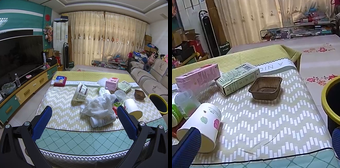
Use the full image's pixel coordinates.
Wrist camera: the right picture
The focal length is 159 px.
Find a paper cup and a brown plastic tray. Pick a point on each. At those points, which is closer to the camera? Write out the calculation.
Paper cup: pixel (202, 124), depth ≈ 26.4 cm
Brown plastic tray: pixel (266, 88), depth ≈ 39.1 cm
Comparison: 26.4 < 39.1
Closer to the camera: paper cup
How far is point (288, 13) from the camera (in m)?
2.88
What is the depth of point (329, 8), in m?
2.59
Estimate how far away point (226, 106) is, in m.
0.39
